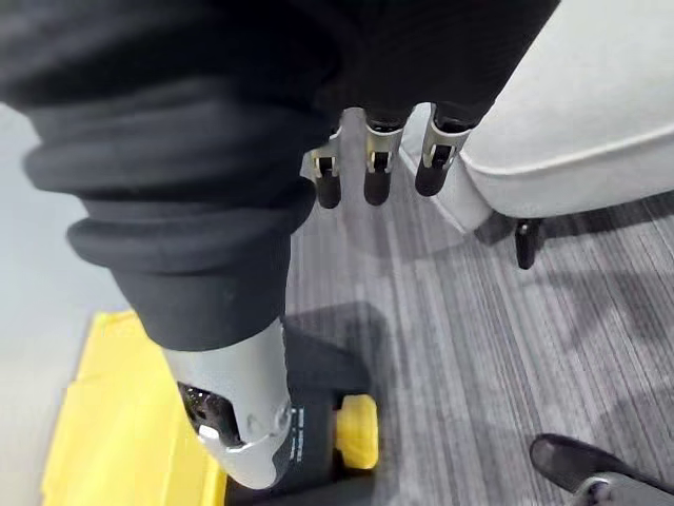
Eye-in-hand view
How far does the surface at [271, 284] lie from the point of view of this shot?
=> approximately 6.8 centimeters
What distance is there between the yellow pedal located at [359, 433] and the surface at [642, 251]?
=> approximately 54.3 centimeters
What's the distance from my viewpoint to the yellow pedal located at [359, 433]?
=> approximately 52.9 centimeters
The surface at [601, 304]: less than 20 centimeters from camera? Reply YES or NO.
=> NO
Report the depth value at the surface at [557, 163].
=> approximately 29.3 centimeters
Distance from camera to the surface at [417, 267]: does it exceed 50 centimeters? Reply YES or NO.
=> YES
